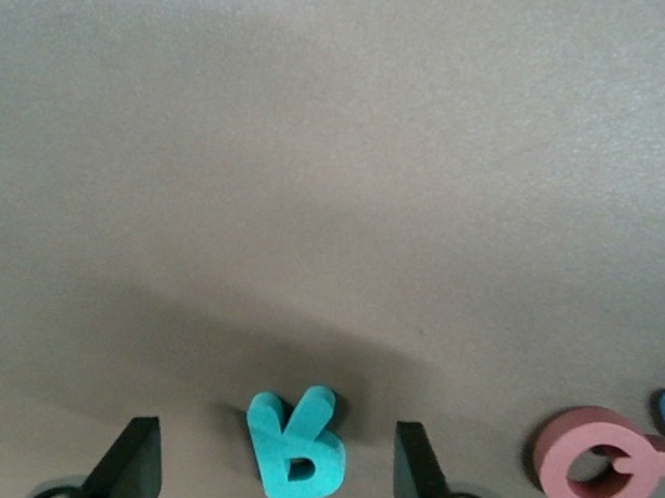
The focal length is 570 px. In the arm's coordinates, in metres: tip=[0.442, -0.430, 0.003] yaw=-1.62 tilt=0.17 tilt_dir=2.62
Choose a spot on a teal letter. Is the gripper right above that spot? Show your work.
Teal letter: pixel (297, 444)
Where the gripper would land: (278, 457)
Offset right in the picture ≈ 0.006 m
Offset up in the picture ≈ 0.004 m
Picture right, in the arm's axes = (cos(yaw), sin(yaw)) = (cos(-1.62), sin(-1.62)) = (-0.049, -0.999)
Picture up, in the arm's axes = (-sin(yaw), cos(yaw)) = (0.999, -0.049)
Move = offset right * picture right + offset up * picture up = 0.006 * (-0.049, -0.999) + 0.004 * (0.999, -0.049) = (0.004, -0.006) m
Target = tip + move = (0.442, -0.430) + (0.004, -0.006) = (0.446, -0.436) m
Distance to move = sqrt(0.004^2 + (-0.006)^2) = 0.007 m
Lined up (within 0.02 m)? 0.007 < 0.02, so yes
